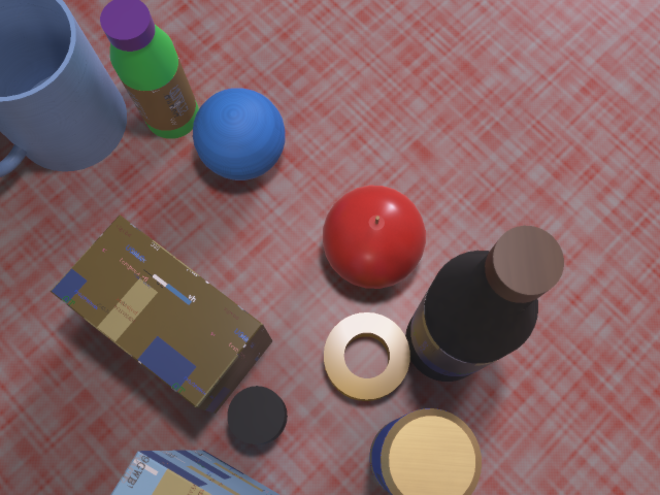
1. Is the ball at <238, 134> nearer the camera than the bottle at <484, 304> is? Write 1 for yes and 0 for no.
0
2. From the camera's point of view, is point <436, 314> more than 26 inches away? Write 1 for yes and 0 for no.
0
3. If I'm looking through this camera, how far away is point <243, 436>? Round it.
18 inches
4. In this picture, how far from the camera is point <278, 418>? Round it.
19 inches
5. what is distance of point <549, 322> to the camera
Round it.
20 inches
6. Is the camera more than 53 inches away from point <638, 125>? Write 1 for yes and 0 for no.
0
